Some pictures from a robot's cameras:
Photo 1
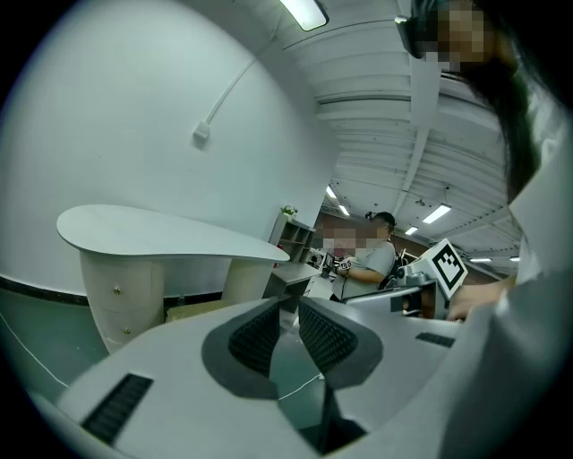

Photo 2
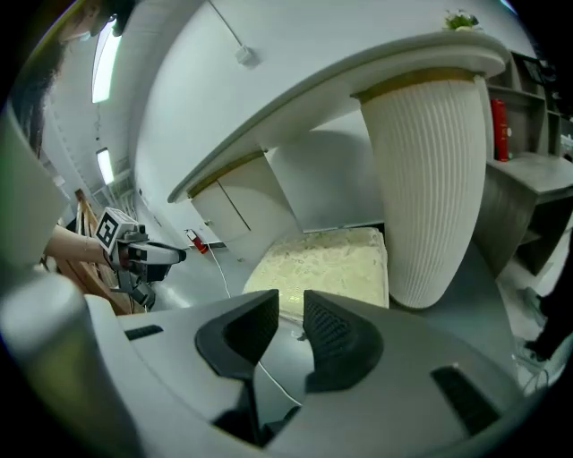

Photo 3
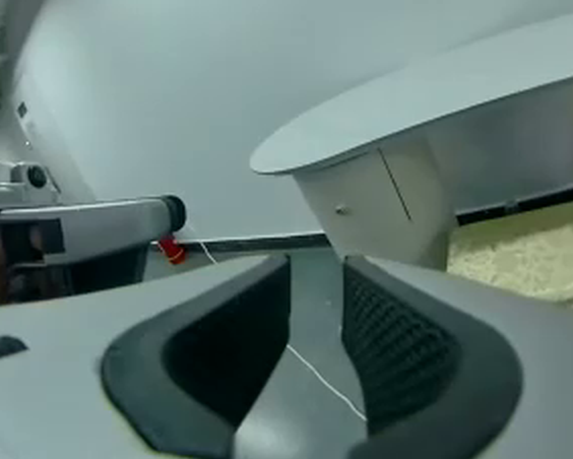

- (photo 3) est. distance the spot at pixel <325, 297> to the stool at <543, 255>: 105.1 centimetres.
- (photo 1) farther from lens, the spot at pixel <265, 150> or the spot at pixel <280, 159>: The spot at pixel <280, 159>.
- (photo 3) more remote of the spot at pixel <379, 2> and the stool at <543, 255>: The spot at pixel <379, 2>.
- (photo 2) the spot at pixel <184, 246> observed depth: 257.2 centimetres.
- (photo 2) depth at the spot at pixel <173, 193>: 36.3 centimetres.
